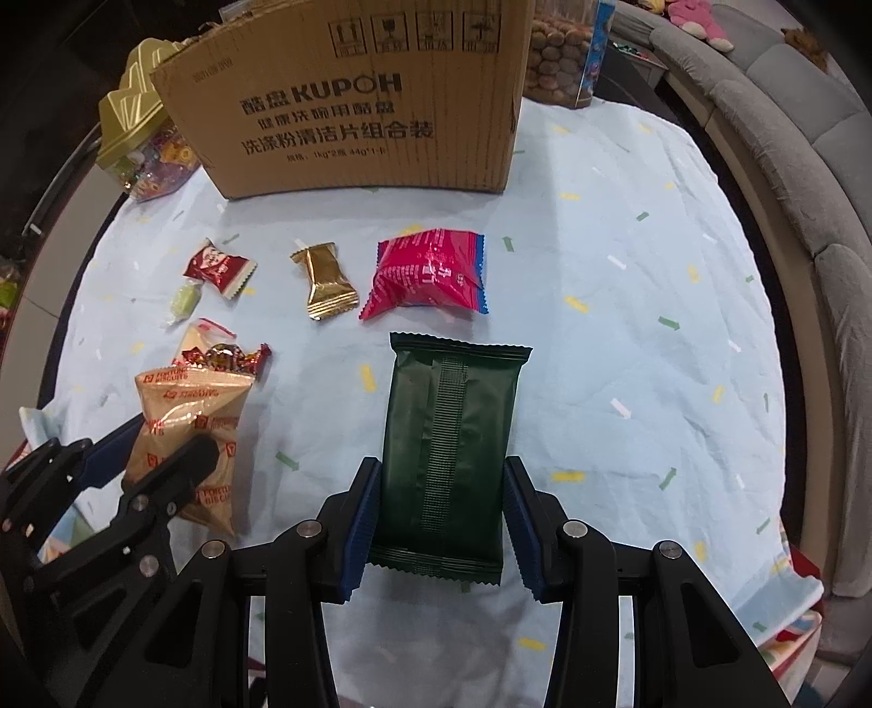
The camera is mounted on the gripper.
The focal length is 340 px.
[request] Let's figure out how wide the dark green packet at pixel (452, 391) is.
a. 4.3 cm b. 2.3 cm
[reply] a
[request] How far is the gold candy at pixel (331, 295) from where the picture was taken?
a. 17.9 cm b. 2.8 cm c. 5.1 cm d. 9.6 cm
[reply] a
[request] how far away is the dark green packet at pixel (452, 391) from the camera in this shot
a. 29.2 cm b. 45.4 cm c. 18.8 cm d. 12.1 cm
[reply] d
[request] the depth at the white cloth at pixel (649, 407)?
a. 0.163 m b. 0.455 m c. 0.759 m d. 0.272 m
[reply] a
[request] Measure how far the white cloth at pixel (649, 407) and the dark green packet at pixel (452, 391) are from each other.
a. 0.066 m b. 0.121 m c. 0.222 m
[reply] b
